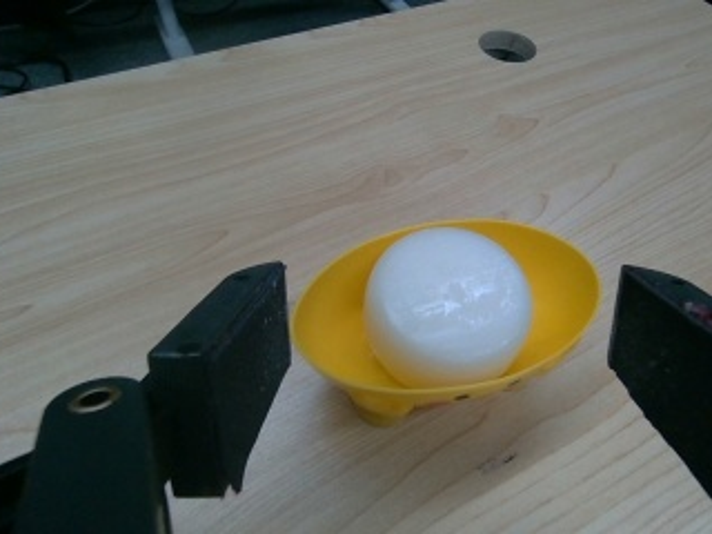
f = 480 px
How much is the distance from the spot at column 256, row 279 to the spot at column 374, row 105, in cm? I get 28.2 cm.
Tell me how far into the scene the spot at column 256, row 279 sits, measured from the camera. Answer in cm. Looks like 9.1 cm.
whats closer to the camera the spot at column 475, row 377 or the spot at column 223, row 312 The spot at column 223, row 312.
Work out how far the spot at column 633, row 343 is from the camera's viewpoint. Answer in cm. Its depth is about 8.7 cm.
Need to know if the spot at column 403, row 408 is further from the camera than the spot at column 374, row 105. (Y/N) N
